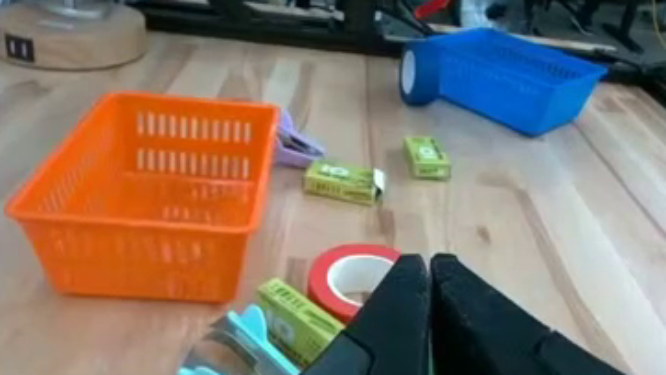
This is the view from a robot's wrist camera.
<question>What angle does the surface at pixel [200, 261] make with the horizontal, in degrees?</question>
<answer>80</answer>
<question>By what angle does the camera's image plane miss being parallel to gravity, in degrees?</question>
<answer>30</answer>
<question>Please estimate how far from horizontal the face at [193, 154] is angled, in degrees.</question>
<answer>77</answer>
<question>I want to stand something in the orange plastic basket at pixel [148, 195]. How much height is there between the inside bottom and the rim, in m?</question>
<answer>0.052</answer>
